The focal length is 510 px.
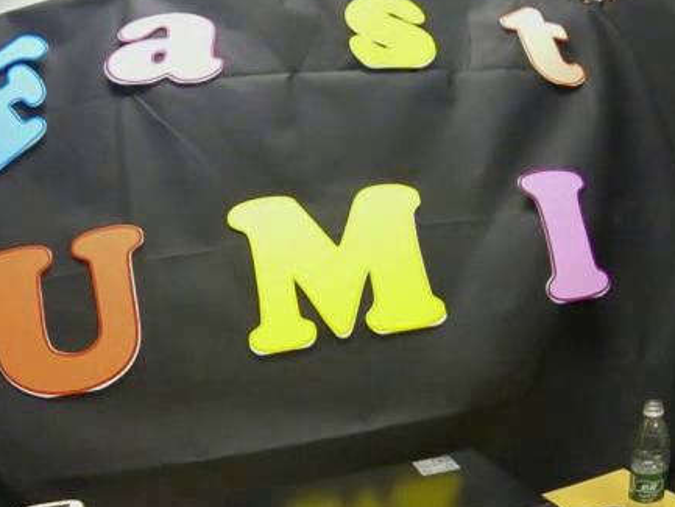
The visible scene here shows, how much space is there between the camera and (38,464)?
0.603 m

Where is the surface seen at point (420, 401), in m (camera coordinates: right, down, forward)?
(0.134, 0.258, 0.741)

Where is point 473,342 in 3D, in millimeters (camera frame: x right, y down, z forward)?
(223, 155, 779)

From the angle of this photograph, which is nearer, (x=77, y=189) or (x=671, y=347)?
(x=77, y=189)

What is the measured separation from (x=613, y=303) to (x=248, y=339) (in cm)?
68.5

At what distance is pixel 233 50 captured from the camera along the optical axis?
32.93 inches

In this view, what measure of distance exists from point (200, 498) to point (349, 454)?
0.808ft

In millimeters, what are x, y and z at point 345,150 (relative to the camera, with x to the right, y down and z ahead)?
(16, -203, 840)

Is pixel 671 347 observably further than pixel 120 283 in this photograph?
Yes

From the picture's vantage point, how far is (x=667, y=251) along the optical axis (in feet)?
3.014

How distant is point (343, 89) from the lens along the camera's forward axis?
86.3 cm

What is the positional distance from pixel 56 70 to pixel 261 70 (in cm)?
37.3

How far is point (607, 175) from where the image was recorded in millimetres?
919

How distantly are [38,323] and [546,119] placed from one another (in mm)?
1012

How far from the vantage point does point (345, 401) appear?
0.720 meters

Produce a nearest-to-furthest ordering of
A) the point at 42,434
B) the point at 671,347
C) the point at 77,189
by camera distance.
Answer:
the point at 42,434 < the point at 77,189 < the point at 671,347

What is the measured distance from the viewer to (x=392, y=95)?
88.4 centimetres

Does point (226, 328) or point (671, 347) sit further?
point (671, 347)

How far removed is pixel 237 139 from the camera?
800mm

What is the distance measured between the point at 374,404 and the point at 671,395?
66.6 cm

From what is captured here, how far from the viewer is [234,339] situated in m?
0.714

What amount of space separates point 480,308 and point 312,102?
48.8 cm

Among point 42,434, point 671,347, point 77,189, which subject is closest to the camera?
point 42,434
